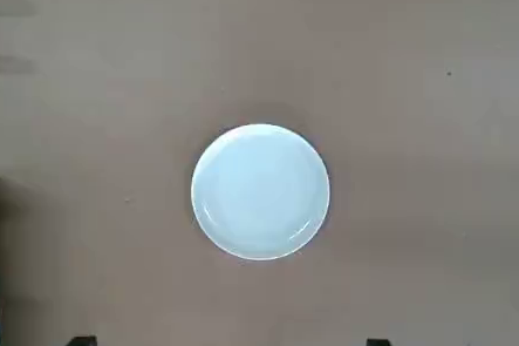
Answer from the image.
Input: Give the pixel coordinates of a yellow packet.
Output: I don't see any yellow packet in this image.
Input: Estimate the plate's real width, not how big it looks in the image. In centimeters, please.
Output: 18.8 cm
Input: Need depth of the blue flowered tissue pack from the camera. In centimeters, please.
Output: There isn't a blue flowered tissue pack in this view.
